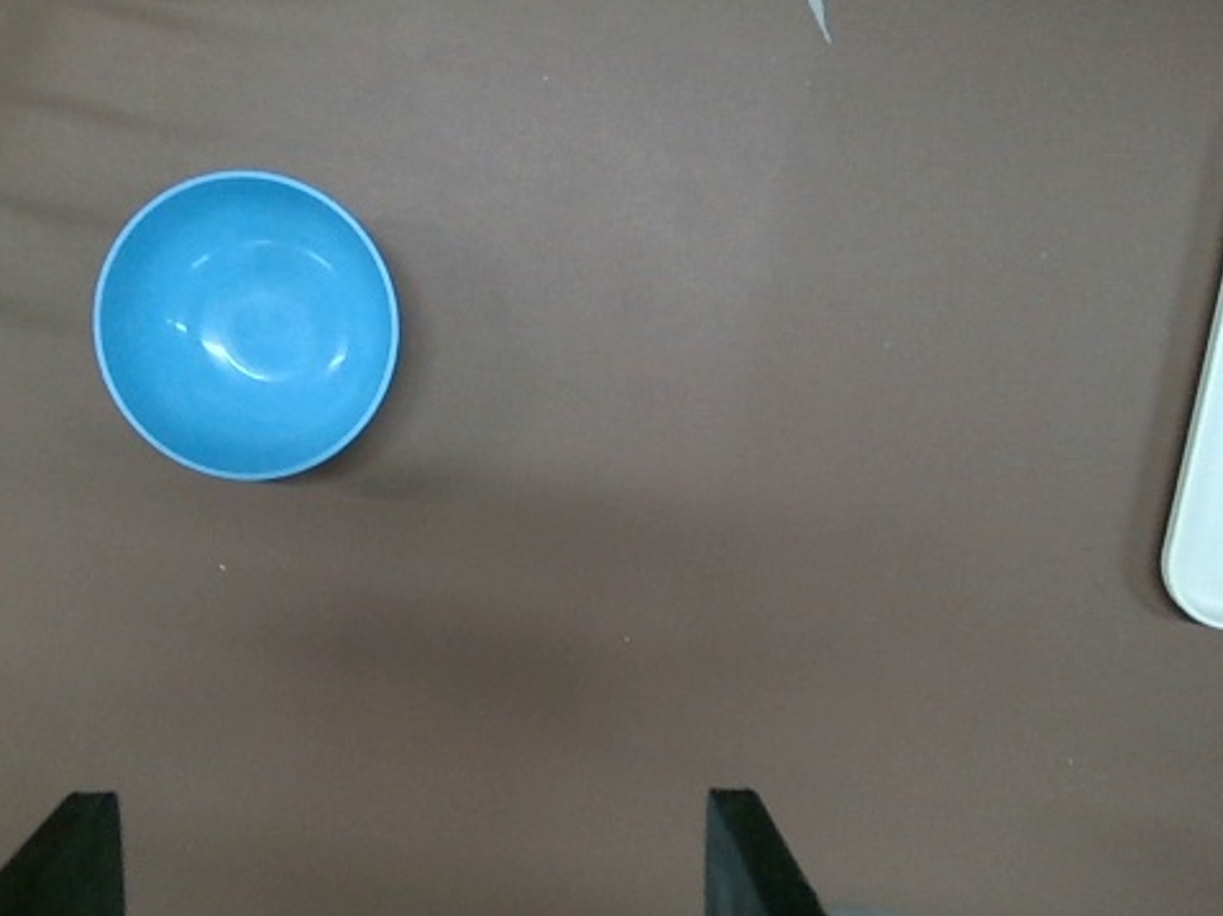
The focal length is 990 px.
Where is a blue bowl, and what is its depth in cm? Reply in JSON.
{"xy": [246, 298], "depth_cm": 47.2}
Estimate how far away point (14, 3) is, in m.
0.474
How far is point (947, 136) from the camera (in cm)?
46.7
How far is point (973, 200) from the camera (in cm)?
47.0
